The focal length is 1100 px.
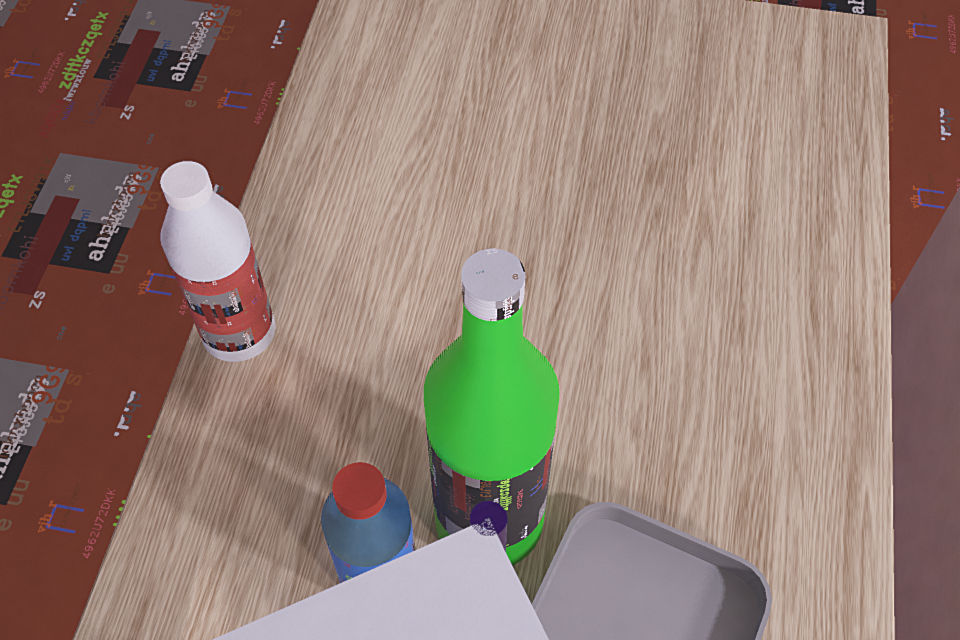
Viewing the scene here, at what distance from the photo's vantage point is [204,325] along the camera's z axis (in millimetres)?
798

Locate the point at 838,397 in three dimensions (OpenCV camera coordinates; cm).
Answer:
(26.7, 5.8, 82.0)

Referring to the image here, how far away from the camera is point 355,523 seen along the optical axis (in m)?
0.63

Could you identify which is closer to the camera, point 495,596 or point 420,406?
point 495,596

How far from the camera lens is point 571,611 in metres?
0.73

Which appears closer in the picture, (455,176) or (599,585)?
(599,585)

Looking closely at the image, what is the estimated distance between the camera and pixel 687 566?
0.75 metres

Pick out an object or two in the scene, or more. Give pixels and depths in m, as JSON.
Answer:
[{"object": "bottle", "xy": [491, 409], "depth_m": 0.574}]

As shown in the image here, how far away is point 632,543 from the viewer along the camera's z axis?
29.78 inches

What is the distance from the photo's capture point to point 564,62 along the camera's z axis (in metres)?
1.00

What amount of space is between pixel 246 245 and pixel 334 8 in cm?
38.1

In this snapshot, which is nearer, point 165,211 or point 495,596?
point 495,596

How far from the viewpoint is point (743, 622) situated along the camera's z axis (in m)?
0.73

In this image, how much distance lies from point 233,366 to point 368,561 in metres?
0.24

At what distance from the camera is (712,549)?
0.73 m

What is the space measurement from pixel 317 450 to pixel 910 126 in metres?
1.36

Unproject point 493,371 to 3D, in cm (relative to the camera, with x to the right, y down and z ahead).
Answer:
(0.7, 2.6, 56.0)

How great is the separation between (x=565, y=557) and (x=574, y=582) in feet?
0.06
